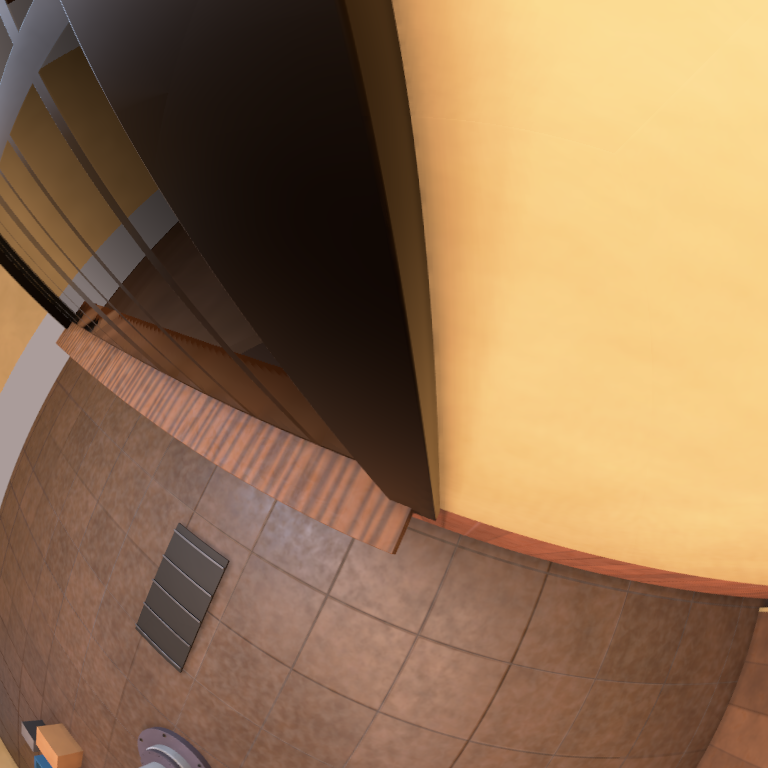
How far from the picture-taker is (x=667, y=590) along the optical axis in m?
0.918

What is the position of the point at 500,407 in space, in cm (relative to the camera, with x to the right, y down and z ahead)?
(8.5, 1.7, 24.0)

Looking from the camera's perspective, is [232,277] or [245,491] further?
[245,491]

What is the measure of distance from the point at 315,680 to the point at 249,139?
1614 millimetres

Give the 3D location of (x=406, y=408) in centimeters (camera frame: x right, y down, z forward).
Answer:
(1.5, 1.7, 23.3)

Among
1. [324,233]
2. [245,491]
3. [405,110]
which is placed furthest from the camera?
[245,491]

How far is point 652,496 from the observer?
25.9 centimetres

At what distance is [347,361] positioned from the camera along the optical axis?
0.206m

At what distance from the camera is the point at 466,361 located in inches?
8.19

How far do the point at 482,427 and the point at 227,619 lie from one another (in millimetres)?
1576

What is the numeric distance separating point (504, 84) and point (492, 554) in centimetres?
140.9

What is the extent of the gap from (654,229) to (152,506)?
82.64 inches

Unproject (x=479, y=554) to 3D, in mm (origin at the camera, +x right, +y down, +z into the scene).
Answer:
(377, 673, 1197)

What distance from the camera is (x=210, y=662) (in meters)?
1.065

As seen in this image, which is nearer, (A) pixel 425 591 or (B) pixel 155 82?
(B) pixel 155 82

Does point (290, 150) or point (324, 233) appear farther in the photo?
point (324, 233)

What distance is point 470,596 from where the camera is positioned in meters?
1.119

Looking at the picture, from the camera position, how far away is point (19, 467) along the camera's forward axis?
6.006 ft

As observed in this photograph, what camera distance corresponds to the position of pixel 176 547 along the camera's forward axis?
1.353m

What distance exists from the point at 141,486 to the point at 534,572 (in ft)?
6.735

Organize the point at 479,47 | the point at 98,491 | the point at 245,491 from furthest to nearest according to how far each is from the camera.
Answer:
1. the point at 98,491
2. the point at 245,491
3. the point at 479,47

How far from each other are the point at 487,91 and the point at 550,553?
1.142 metres

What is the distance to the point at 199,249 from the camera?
15.8cm
